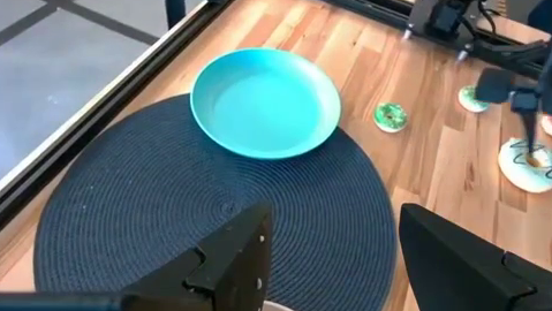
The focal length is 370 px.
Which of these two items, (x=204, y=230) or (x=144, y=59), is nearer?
(x=204, y=230)

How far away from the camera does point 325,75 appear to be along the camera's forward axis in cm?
54.8

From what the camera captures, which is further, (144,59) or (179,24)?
(179,24)

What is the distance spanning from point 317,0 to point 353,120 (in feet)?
1.037

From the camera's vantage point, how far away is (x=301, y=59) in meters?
0.566

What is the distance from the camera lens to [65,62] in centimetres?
179.5

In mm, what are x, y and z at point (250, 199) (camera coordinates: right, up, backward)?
(-29, -53, -449)

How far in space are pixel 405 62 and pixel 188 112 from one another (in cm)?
38.3

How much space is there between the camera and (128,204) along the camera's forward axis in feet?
1.416

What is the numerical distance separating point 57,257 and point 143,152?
0.146m

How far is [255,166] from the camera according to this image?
47.8cm

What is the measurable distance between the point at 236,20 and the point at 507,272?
0.661 m

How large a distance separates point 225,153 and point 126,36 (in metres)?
1.733

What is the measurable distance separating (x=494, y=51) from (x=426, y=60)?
13.7 cm

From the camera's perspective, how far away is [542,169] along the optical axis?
1.605 feet

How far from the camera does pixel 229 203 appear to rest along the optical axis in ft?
1.456

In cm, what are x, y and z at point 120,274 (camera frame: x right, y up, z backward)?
(-15.5, -11.9, -38.6)

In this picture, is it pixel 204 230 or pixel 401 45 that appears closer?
pixel 204 230

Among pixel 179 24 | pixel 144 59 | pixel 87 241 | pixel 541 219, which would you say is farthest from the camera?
pixel 179 24

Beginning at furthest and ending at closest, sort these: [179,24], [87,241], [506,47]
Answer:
[506,47]
[179,24]
[87,241]

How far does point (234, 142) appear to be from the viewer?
493 mm

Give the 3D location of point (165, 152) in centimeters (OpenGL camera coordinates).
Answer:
(-13.6, 0.4, -47.7)

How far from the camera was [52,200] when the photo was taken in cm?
42.6
